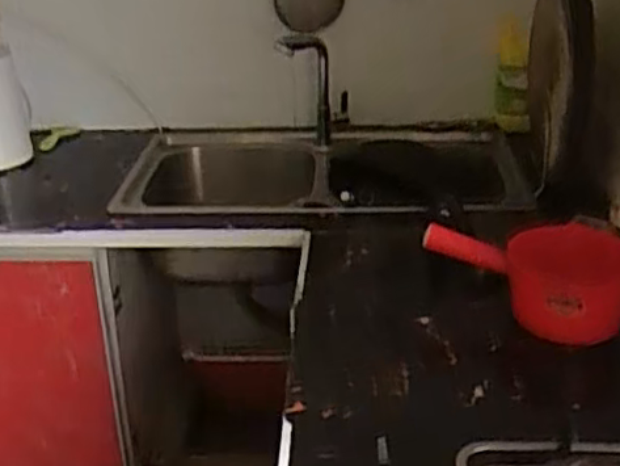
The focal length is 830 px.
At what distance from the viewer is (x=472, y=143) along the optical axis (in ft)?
5.755

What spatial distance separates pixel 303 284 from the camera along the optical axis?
1.232 metres

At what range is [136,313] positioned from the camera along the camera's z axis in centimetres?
165.7

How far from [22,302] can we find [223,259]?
37.9 centimetres

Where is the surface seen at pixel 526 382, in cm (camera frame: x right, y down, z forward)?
(26.3, 18.2, 101.5)

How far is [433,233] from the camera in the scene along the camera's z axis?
1.162 m

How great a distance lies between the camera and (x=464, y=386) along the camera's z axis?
102.1 cm

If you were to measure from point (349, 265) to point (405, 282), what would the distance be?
0.107 metres

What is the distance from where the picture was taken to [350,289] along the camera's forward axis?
3.930 feet

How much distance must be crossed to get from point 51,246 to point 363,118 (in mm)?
747

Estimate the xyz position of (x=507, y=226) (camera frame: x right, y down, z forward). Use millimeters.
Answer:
(339, -11, 1422)

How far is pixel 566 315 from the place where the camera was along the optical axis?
1.044 meters

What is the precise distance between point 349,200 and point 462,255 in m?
0.334

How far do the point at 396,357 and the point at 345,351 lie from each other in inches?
2.86

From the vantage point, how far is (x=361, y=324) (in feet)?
3.760

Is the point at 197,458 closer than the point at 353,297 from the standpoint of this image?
No

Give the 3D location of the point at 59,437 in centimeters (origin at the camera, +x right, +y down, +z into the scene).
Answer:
(-50.1, 40.9, 165.7)

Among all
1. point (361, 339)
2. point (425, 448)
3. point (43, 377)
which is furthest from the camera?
point (43, 377)

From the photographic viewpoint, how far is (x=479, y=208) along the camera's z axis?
4.828 feet

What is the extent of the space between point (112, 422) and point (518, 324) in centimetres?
89.2

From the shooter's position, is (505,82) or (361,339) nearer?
(361,339)

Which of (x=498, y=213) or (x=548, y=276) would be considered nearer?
(x=548, y=276)

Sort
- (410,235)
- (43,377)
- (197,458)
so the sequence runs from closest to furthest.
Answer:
(410,235)
(43,377)
(197,458)
